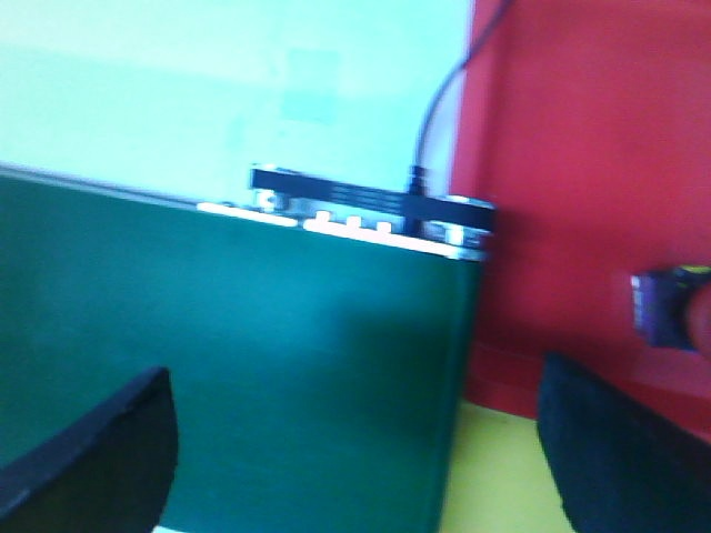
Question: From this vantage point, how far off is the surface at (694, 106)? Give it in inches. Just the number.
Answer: 11.2

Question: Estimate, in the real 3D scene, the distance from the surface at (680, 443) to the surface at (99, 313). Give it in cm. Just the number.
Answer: 23.6

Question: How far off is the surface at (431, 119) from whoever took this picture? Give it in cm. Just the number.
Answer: 30.1

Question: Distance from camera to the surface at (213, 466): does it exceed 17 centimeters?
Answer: yes

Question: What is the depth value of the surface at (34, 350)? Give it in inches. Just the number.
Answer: 10.1

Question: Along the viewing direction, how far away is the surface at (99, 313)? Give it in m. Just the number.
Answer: 0.251

